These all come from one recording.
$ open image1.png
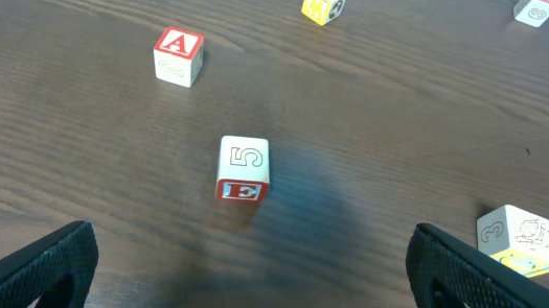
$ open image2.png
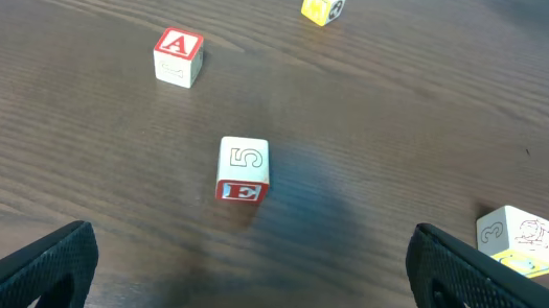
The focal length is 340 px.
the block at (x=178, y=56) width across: 0.037 meters
